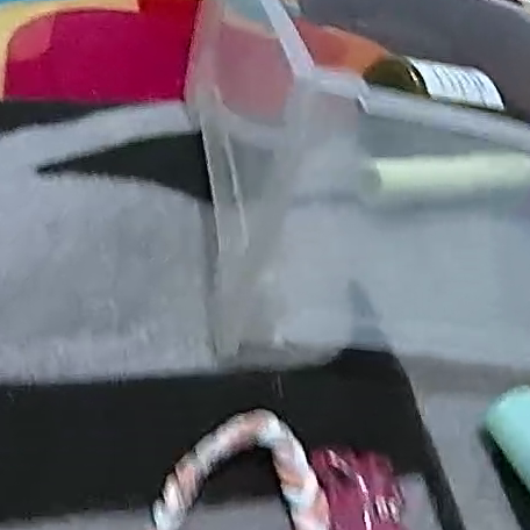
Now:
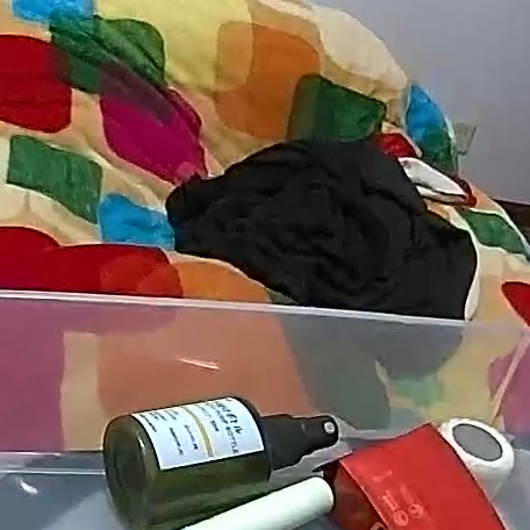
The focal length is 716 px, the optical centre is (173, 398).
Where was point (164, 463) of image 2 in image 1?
[432, 92]
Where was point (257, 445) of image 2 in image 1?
[497, 102]
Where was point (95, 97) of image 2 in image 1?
out of view
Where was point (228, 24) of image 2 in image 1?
out of view
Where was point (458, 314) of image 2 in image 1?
out of view
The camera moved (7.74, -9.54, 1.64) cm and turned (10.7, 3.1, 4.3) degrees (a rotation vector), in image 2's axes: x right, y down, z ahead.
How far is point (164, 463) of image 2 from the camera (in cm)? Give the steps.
In image 1: (432, 92)
Lens distortion: too large to triangulate
Depth ≈ 24.0 cm
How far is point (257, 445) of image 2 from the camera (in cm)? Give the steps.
In image 1: (497, 102)
Lens distortion: too large to triangulate
Depth ≈ 25.5 cm
